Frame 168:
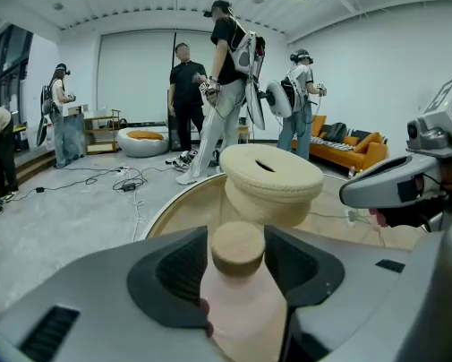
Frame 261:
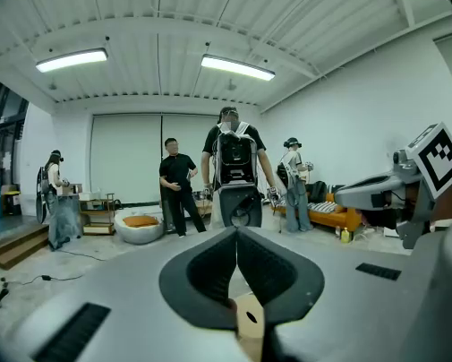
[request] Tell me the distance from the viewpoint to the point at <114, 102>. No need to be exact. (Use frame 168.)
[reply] ~2.2 m.
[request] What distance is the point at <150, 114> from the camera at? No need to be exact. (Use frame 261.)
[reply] ~2.9 m.
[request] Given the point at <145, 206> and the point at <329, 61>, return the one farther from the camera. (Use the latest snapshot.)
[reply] The point at <145, 206>.
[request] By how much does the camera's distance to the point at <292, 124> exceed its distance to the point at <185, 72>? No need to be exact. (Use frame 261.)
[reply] ~0.9 m.
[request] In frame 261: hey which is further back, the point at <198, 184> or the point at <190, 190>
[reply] The point at <198, 184>.
